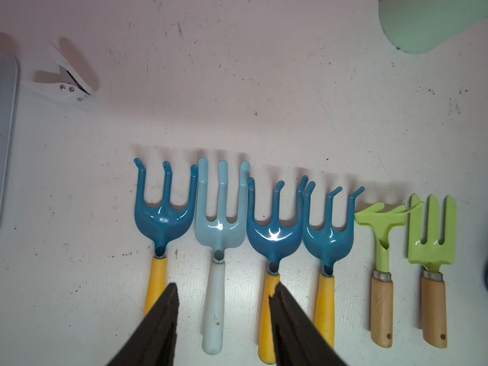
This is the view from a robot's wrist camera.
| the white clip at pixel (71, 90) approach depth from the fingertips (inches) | 7.0 |
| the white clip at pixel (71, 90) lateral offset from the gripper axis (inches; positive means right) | -6.5 |
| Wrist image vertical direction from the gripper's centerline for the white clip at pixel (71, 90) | up |
